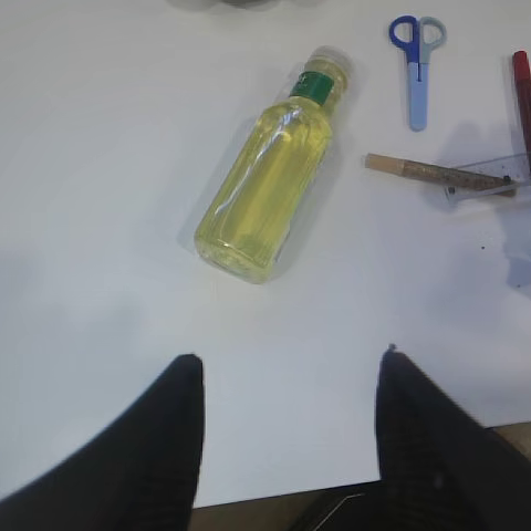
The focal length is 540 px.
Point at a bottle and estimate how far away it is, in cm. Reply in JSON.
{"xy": [245, 226], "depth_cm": 38.8}
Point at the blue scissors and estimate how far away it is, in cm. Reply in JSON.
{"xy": [417, 50], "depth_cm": 50.9}
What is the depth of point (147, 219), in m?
0.447
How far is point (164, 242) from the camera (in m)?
0.441
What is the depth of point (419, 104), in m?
0.492
